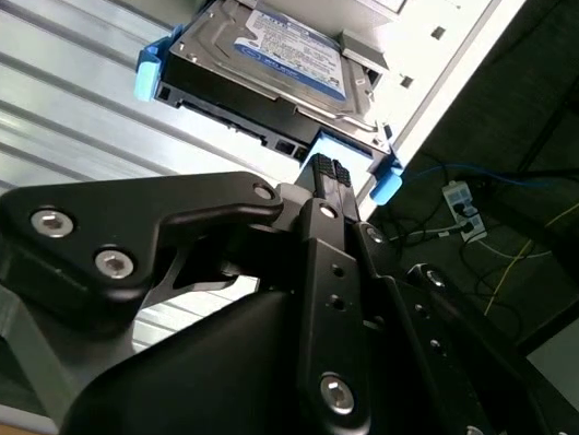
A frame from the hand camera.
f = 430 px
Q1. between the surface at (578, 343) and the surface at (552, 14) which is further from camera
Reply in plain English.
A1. For the surface at (578, 343) versus the surface at (552, 14), the deeper object is the surface at (578, 343).

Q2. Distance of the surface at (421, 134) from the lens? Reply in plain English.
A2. The camera is separated from the surface at (421, 134) by 0.345 meters.

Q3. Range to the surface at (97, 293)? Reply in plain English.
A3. The camera is separated from the surface at (97, 293) by 0.067 meters.

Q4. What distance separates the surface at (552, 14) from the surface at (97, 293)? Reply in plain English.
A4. The Euclidean distance from the surface at (552, 14) to the surface at (97, 293) measures 1.269 meters.

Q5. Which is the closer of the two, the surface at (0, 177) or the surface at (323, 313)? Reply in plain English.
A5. Between the surface at (0, 177) and the surface at (323, 313), the one closer to the camera is the surface at (323, 313).

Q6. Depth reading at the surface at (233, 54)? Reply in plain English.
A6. The image puts the surface at (233, 54) at a depth of 0.188 meters.

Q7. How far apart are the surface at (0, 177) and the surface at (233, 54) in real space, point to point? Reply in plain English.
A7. The surface at (0, 177) and the surface at (233, 54) sit about 0.307 meters from each other.

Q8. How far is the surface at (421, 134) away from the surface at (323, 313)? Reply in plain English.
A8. Measured in 3D, the distance from the surface at (421, 134) to the surface at (323, 313) is 0.296 meters.

